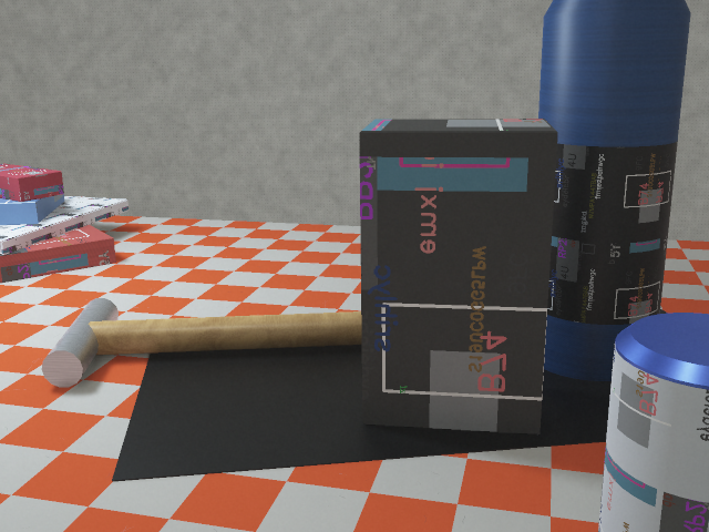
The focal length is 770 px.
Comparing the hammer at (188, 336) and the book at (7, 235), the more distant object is the book.
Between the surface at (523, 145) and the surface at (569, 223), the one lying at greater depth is the surface at (569, 223).
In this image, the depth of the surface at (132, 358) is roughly 56.1 centimeters.
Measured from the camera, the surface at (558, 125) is 48.6 centimeters away.
